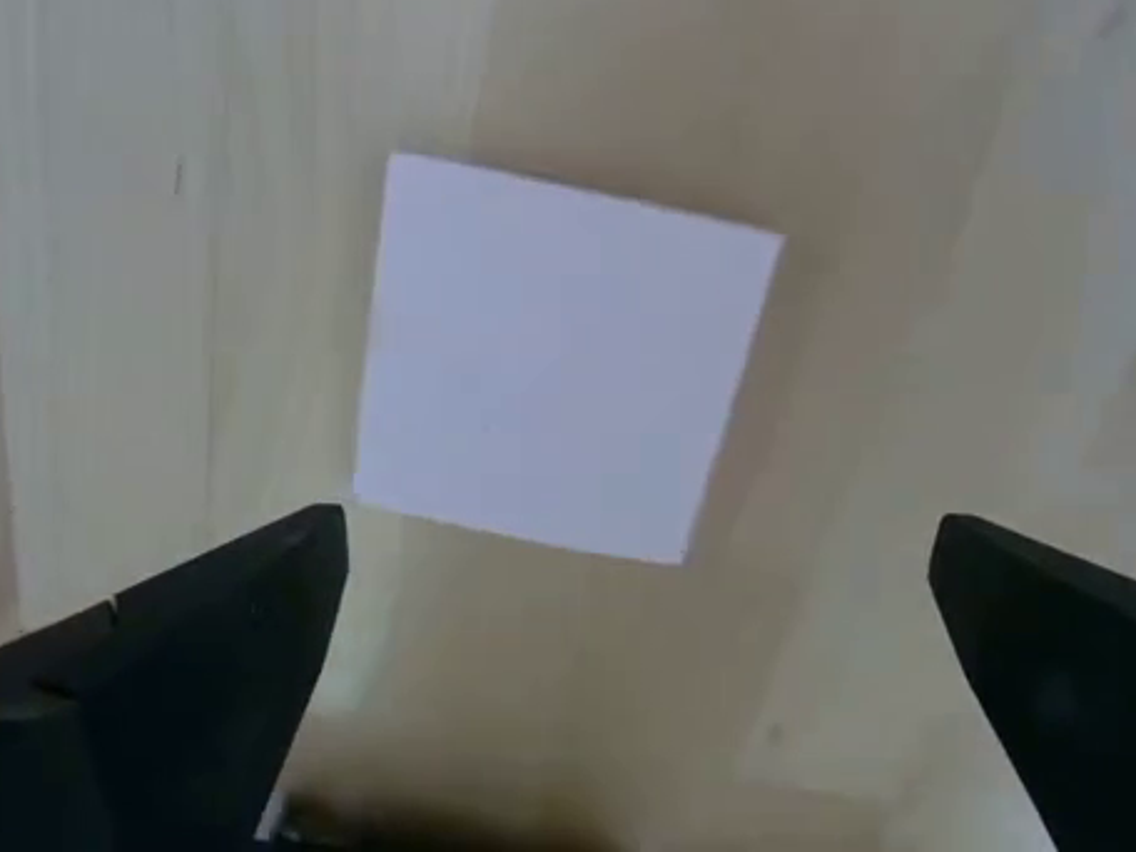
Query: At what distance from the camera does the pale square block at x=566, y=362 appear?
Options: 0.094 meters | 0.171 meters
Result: 0.171 meters
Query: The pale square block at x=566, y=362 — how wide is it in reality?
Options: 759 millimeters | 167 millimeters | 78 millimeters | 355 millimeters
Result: 78 millimeters
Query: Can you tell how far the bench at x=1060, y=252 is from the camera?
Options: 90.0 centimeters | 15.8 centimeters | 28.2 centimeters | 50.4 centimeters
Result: 15.8 centimeters
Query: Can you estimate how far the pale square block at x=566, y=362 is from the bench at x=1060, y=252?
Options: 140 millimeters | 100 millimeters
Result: 100 millimeters
